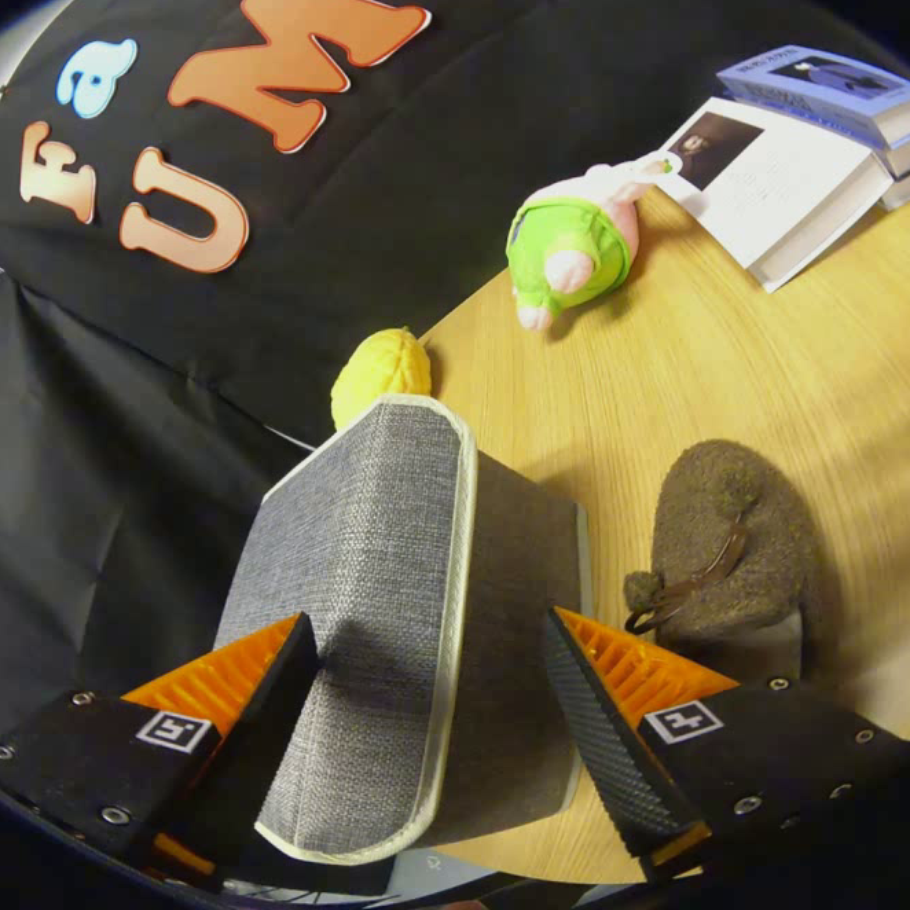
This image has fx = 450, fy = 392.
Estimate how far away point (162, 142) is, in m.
0.528
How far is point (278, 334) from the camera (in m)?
0.951
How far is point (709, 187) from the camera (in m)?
0.271
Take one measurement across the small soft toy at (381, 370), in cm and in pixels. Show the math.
Physical span ≈ 14.1 cm
Edges: (331, 391), (425, 354)
Span in the image = sqrt((425 - 331)^2 + (391 - 354)^2) = 101 px
